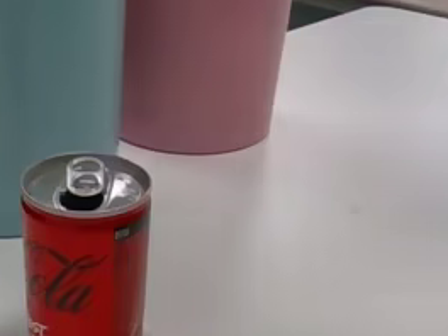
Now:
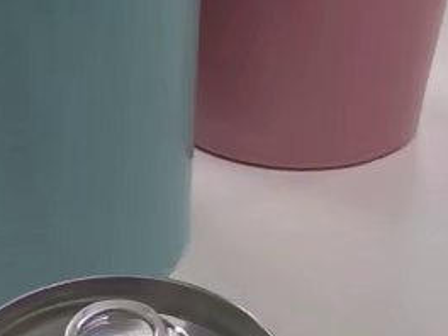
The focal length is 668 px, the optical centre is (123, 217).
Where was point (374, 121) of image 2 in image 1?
[236, 122]
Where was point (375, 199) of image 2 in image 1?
[235, 171]
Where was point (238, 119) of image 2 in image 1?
[149, 119]
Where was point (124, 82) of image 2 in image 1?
[80, 84]
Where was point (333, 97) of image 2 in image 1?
[209, 105]
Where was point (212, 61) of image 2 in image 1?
[132, 80]
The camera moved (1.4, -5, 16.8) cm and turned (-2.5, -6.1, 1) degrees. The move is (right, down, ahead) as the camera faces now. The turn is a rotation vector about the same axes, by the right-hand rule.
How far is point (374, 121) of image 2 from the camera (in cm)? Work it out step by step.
Match in image 1: (236, 122)
Lens distortion: small
Corrected for the turn = (236, 122) rotated by (2.5, 6.1, -1) degrees = (310, 87)
Parallax in x = 310 − 374 = -64 px
Pixels from centre = 310 − 123 = 187 px
Depth = (focal length × move right − pixels from centre × move ahead) / parallax = (668 × 1.4 − 187 × 16.8) / (-64) = (935.2 − 3141.6) / (-64) = -2206.4 / (-64) = 34.5 cm
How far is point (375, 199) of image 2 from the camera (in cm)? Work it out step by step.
Match in image 1: (235, 171)
Lens distortion: small
Corrected for the turn = (235, 171) rotated by (2.5, 6.1, -1) degrees = (309, 137)
Parallax in x = 309 − 375 = -66 px
Pixels from centre = 309 − 123 = 186 px
Depth = (focal length × move right − pixels from centre × move ahead) / parallax = (668 × 1.4 − 186 × 16.8) / (-66) = (935.2 − 3124.8) / (-66) = -2189.6 / (-66) = 33.2 cm
